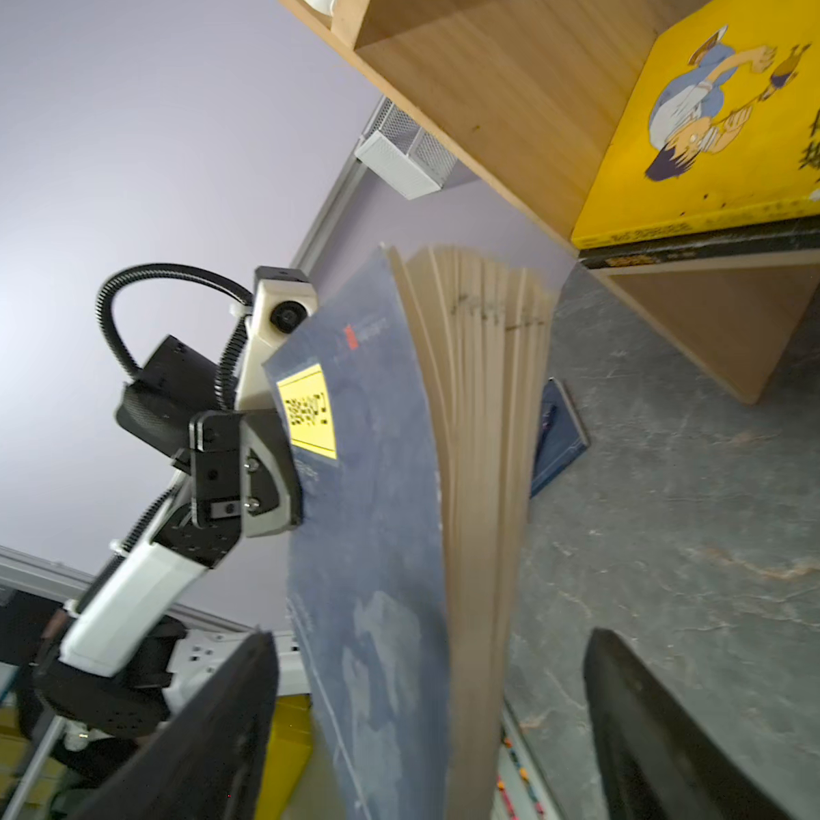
Q: Would the hand remain short of the yellow book following a 31 cm forward move along its axis?
A: no
Q: End effector frame, image vertical: up or down toward the yellow book?
A: up
